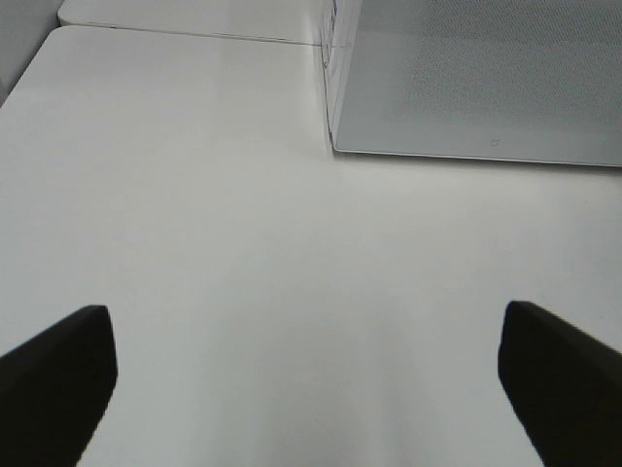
What distance separates point column 446, row 327 from the camera (centimetres)? Just the number.
Answer:
40.4
Depth of point column 489, row 342 from the viewer (centimetres)? Just the number.
Answer:
39.9
What distance is point column 585, row 328 from the camera at (centimetres)? Just the number.
Answer:
41.7
Please tell me the depth of point column 362, row 420 as seen from the camera. In centimetres, please. Just the number.
Answer:
34.4
Please tell me the depth of point column 431, row 302 as seen from the camera. In centimetres, please. Just the number.
Answer:
41.9
Point column 46, row 281: less than 65 centimetres from camera? (Y/N)
Answer:
Y.
how far point column 265, row 242 from point column 362, row 420
In centimetres, please. Just the number.
Answer:
17.5
what is distance of point column 265, row 242 to the camera
In centimetres, please. Just the number.
Answer:
44.5
